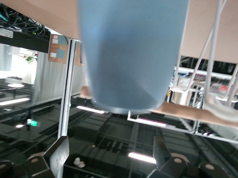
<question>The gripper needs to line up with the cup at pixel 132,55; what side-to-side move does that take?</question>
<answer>right by 1.9 centimeters</answer>
